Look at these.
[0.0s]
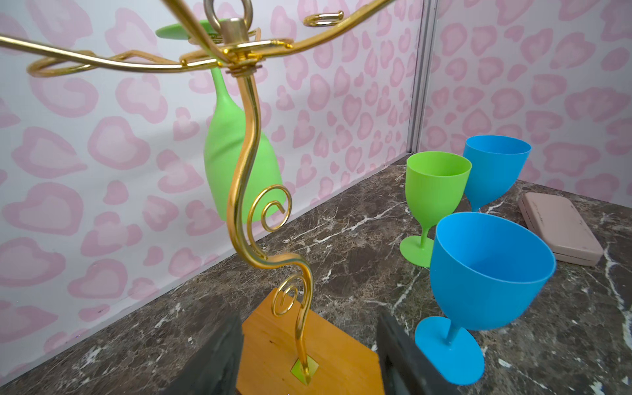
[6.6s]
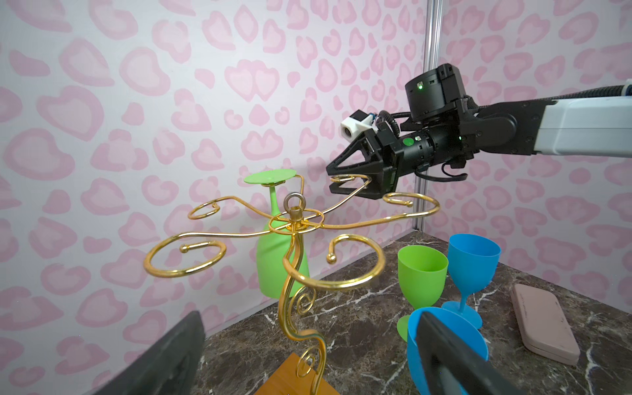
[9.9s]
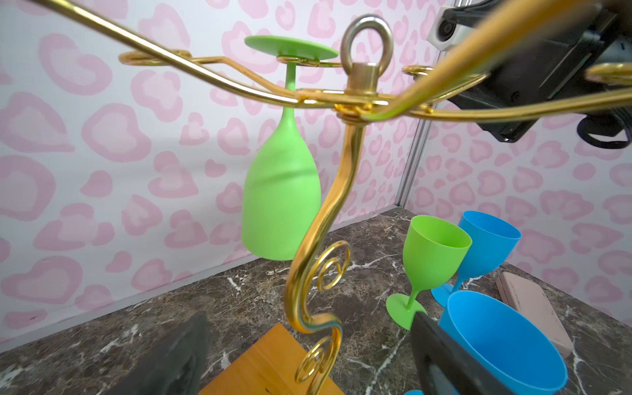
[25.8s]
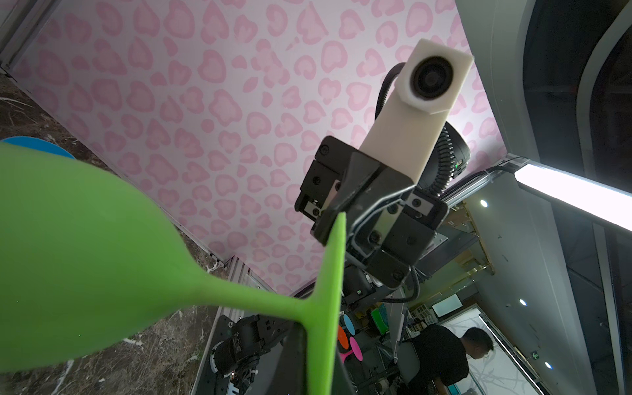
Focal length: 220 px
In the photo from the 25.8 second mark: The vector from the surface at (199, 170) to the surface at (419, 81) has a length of sixty-seven centimetres.
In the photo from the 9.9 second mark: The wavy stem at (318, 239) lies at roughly eleven centimetres from the camera.
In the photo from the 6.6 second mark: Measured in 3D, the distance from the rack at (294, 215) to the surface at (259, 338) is thirty-eight centimetres.
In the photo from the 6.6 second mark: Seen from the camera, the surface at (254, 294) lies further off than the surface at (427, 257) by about fourteen centimetres.
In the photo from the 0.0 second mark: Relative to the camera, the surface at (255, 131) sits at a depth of thirteen centimetres.
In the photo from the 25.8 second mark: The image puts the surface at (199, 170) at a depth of sixty-seven centimetres.
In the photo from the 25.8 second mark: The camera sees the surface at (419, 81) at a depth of thirteen centimetres.
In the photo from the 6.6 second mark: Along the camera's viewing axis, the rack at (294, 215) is twenty-one centimetres out.
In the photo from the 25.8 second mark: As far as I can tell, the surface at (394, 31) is fifty-seven centimetres from the camera.
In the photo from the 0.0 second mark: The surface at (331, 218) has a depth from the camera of fifty-two centimetres.
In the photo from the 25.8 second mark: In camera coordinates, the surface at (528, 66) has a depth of one hundred sixty-four centimetres.
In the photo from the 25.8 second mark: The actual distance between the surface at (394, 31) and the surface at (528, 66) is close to one hundred eighty-five centimetres.
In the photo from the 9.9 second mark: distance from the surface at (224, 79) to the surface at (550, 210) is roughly eighty-one centimetres
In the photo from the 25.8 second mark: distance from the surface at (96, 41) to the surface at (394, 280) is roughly seventy-eight centimetres
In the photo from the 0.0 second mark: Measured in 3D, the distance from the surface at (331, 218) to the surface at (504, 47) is fifty-nine centimetres.
